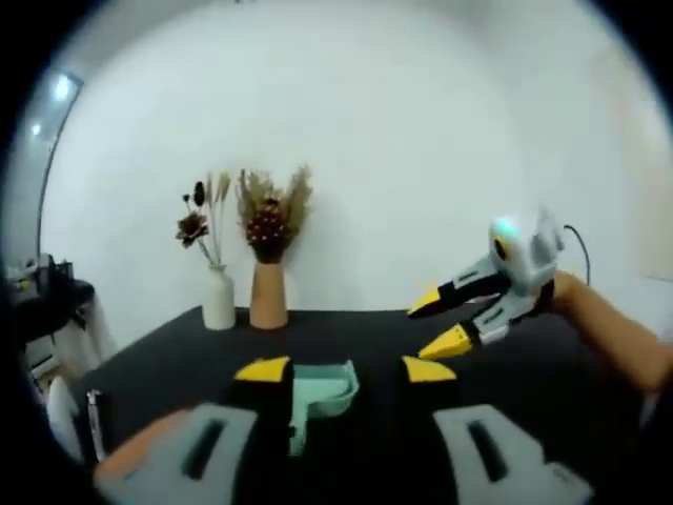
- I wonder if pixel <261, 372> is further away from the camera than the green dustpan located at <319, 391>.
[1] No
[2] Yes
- 1
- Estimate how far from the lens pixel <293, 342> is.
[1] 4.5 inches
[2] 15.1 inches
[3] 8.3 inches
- 2
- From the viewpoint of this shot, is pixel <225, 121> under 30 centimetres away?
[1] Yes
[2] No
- 2
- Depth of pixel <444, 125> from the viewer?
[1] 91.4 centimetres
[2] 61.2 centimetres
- 2
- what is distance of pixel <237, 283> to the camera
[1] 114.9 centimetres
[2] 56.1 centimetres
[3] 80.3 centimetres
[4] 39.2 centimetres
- 2
